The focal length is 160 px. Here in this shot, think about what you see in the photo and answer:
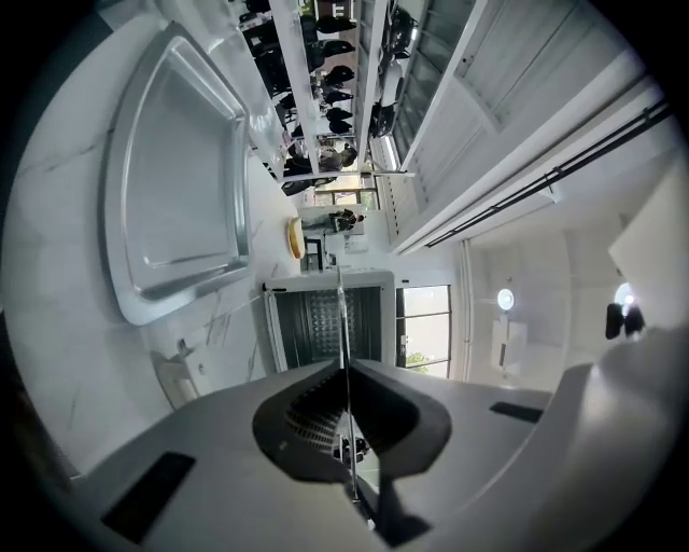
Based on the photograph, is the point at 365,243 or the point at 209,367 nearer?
the point at 209,367

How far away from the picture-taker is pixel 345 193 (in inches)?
200.53

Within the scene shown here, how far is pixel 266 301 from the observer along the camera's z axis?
0.971 ft

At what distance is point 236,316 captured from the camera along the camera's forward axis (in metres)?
0.234

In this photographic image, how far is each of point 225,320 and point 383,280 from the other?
0.276 m

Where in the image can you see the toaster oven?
(328, 319)

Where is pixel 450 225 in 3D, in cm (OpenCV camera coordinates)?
(178.2, -88.2, 234.0)

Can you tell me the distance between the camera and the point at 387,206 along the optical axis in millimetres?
4725

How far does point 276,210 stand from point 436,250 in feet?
17.435

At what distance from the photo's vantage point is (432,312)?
4739mm

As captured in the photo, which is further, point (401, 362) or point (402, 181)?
point (401, 362)

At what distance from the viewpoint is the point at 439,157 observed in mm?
2155

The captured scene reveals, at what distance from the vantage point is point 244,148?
0.217m

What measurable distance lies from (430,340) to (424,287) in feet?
5.652

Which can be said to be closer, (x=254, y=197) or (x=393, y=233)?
(x=254, y=197)

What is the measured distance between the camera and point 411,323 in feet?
15.448

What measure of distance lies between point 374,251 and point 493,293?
407.0 centimetres

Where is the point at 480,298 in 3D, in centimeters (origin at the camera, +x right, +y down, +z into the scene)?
(437.9, 60.2, 425.5)
